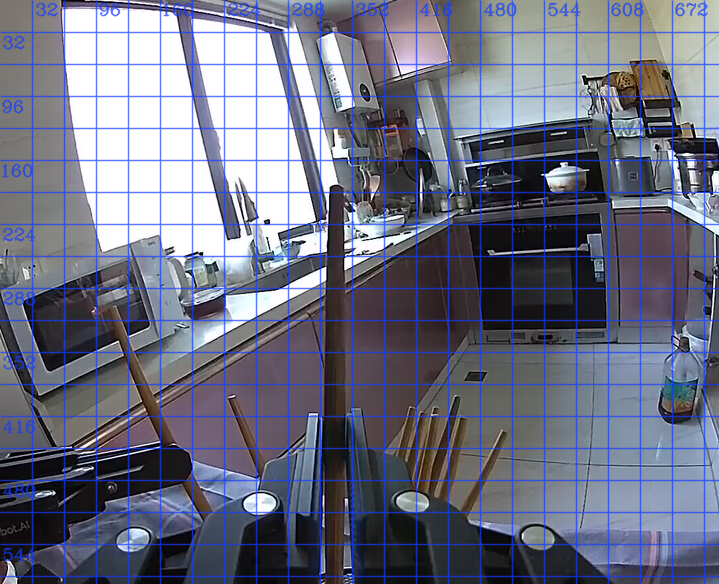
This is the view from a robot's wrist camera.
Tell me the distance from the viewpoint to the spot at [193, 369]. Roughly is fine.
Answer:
0.8 m
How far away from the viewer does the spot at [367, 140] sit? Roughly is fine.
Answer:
2.6 m
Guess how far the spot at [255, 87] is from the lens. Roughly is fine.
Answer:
2.0 m
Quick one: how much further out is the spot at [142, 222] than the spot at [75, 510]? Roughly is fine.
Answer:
1.3 m
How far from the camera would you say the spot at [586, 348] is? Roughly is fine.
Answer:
2.0 m
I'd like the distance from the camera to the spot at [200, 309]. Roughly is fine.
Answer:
1.1 m
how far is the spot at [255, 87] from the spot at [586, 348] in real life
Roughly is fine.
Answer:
2.3 m
